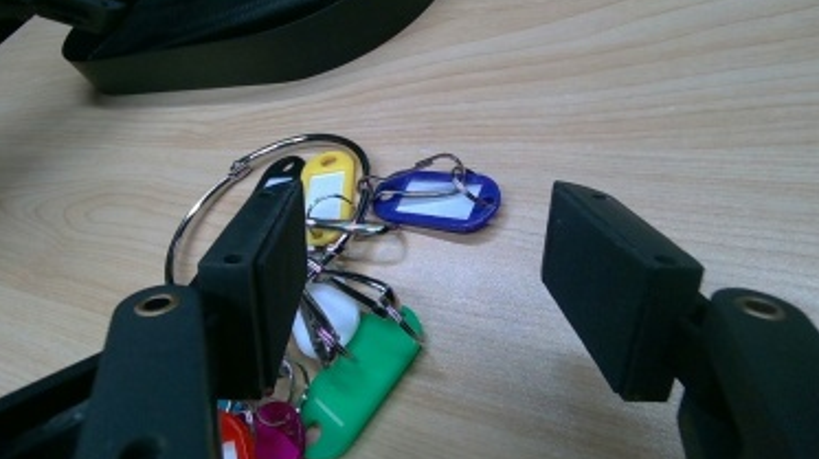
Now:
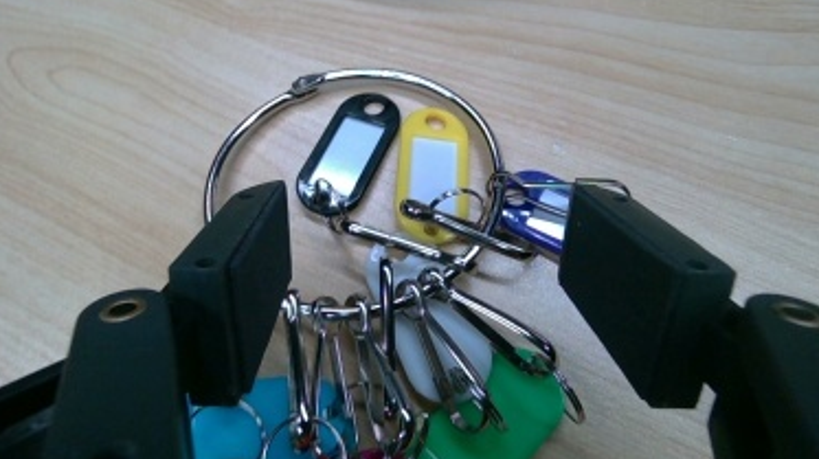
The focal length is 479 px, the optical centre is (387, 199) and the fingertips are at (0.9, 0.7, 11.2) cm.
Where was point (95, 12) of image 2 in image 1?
[117, 166]
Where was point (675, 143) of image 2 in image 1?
[520, 116]
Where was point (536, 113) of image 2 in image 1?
[408, 131]
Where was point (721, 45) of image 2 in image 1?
[557, 32]
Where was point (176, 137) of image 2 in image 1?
[159, 229]
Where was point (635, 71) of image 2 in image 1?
[487, 75]
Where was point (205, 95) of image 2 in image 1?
[180, 196]
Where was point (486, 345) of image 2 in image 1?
[356, 307]
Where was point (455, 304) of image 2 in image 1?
[332, 281]
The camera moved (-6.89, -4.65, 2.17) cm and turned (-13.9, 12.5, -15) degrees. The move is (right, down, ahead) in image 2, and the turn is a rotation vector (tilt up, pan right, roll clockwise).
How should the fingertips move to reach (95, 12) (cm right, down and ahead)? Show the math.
Match in image 1: (117, 166)
Lens distortion: small
With the camera's turn undone = (117, 166) rotated by (13.9, -12.5, 15) degrees = (-30, -76)
Disparity in x = -30 − 95 = -125 px
Pixels from centre = -30 − 387 = -417 px
Depth = (focal length × move right − pixels from centre × move ahead) / disparity = (479 × (-6.89) − (-417) × 2.17) / (-125) = (-3300.31 − (-904.89)) / (-125) = -2395.42 / (-125) = 19.2 cm
Right of the camera = (x − centre x) × depth / focal length = (95 − 387) × 19.2 / 479 = -11.7 cm
Down from the camera = (y − centre y) × depth / focal length = (12 − 199) × 19.2 / 479 = -7.5 cm
Offset = (right, down, depth) − fingertips = (-11.7, -7.5, 19.2) − (0.9, 0.7, 11.2) = (-12.6, -8.2, 8.0) cm
Between the fingers? no
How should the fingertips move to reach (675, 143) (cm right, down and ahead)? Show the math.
Match in image 1: (520, 116)
Lens distortion: small
With the camera's turn undone = (520, 116) rotated by (13.9, -12.5, 15) degrees = (450, 22)
Disparity in x = 450 − 675 = -225 px
Pixels from centre = 450 − 387 = 63 px
Depth = (focal length × move right − pixels from centre × move ahead) / disparity = (479 × (-6.89) − 63 × 2.17) / (-225) = (-3300.31 − 136.71) / (-225) = -3437.02 / (-225) = 15.3 cm
Right of the camera = (x − centre x) × depth / focal length = (675 − 387) × 15.3 / 479 = 9.2 cm
Down from the camera = (y − centre y) × depth / focal length = (143 − 199) × 15.3 / 479 = -1.8 cm
Offset = (right, down, depth) − fingertips = (9.2, -1.8, 15.3) − (0.9, 0.7, 11.2) = (8.3, -2.5, 4.1) cm
Between the fingers? no
